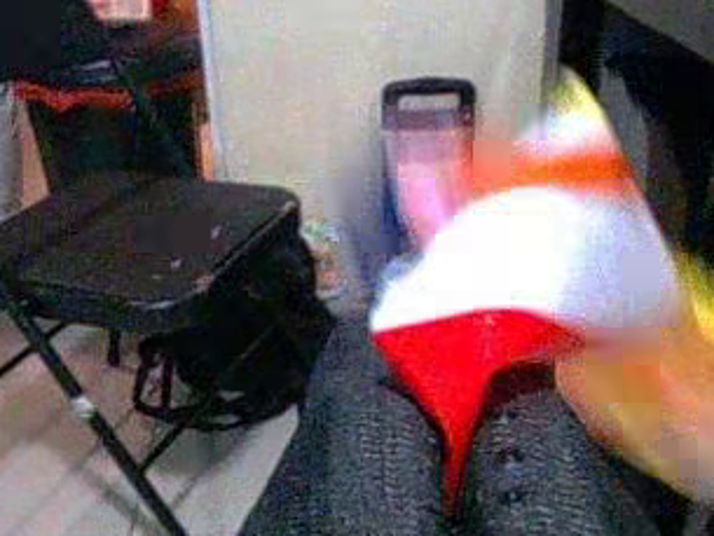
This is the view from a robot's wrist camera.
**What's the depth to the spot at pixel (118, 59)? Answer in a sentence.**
The distance from the camera to the spot at pixel (118, 59) is 129.9 centimetres.

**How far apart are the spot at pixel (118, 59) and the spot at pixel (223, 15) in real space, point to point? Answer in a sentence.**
The segment joining the spot at pixel (118, 59) and the spot at pixel (223, 15) has a length of 20.3 centimetres.

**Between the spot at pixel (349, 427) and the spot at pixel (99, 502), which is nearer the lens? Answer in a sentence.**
From the camera's viewpoint, the closer of the spot at pixel (99, 502) and the spot at pixel (349, 427) is the spot at pixel (349, 427).

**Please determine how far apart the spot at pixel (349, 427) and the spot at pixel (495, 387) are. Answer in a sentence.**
The estimated distance from the spot at pixel (495, 387) to the spot at pixel (349, 427) is 1.6 centimetres.

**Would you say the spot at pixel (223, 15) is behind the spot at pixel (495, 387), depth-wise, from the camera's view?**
Yep.

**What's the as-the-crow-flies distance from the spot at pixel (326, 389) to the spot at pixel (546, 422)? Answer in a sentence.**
Measured in 3D, the distance from the spot at pixel (326, 389) to the spot at pixel (546, 422) is 1.8 centimetres.

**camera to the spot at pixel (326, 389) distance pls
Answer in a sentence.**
Along the camera's viewing axis, the spot at pixel (326, 389) is 7.8 centimetres out.

